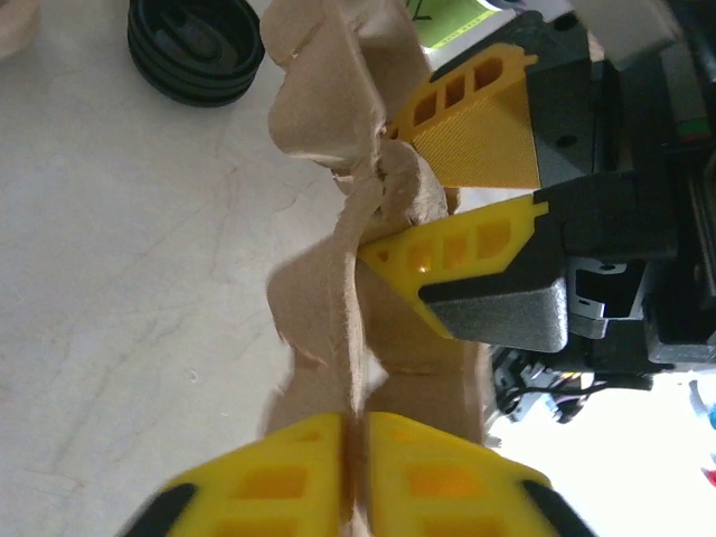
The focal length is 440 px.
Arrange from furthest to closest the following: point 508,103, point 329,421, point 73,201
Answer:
1. point 73,201
2. point 508,103
3. point 329,421

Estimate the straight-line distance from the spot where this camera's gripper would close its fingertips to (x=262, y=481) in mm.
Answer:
28

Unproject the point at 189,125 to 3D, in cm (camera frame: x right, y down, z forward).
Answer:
(-12.3, -10.9, 33.1)

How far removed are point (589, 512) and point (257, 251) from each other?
1.694 ft

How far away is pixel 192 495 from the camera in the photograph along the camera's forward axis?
0.060 m

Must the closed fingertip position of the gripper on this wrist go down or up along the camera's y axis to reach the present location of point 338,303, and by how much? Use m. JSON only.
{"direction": "up", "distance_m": 0.028}

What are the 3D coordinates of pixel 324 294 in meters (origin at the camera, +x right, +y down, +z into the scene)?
(-0.006, 0.006, 0.103)

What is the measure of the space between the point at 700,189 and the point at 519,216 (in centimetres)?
3.5

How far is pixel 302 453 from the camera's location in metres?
0.072

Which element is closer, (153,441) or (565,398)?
(153,441)

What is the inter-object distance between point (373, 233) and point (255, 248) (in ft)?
0.742

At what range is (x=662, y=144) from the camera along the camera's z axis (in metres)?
0.092

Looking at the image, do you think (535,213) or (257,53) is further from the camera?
(257,53)

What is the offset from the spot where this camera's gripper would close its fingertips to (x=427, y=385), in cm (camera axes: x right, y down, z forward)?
(2.7, 0.8, 7.0)

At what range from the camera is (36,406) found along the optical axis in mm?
259

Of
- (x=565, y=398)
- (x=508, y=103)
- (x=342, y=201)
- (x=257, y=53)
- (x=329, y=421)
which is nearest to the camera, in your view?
(x=329, y=421)

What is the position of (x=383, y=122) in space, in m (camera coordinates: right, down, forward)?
(0.008, -0.039, 0.116)

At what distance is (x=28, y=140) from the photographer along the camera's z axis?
274mm

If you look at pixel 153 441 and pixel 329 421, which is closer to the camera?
pixel 329 421

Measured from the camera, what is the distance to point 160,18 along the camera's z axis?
298mm

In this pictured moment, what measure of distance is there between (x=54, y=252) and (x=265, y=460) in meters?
0.271

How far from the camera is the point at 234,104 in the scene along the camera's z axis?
353 millimetres

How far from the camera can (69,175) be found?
284mm

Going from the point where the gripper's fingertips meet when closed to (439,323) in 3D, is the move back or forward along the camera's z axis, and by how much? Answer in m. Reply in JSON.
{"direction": "forward", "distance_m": 0.036}

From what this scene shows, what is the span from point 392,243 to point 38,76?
287 millimetres

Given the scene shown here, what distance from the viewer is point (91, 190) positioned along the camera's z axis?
290mm

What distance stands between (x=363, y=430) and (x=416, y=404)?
0.270 ft
